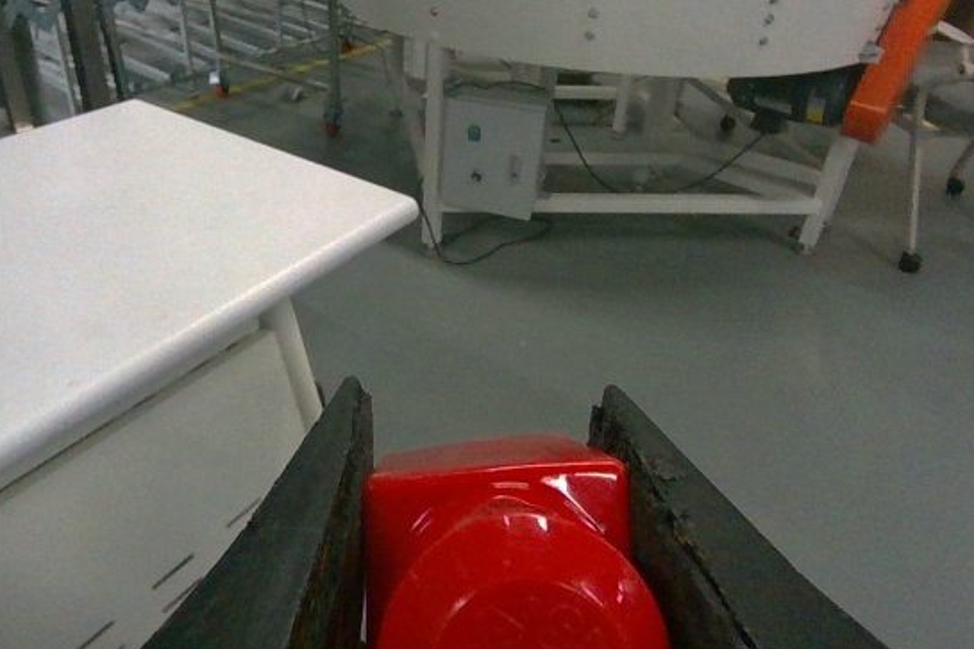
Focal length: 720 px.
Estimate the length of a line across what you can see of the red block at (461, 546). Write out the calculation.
Real size ≈ 2.9 cm
Edge pixels: (367, 546), (629, 546)
Size in the image = 629 − 367 = 262 px
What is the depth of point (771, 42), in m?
1.561
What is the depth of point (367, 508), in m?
0.079
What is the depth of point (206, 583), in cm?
6.4
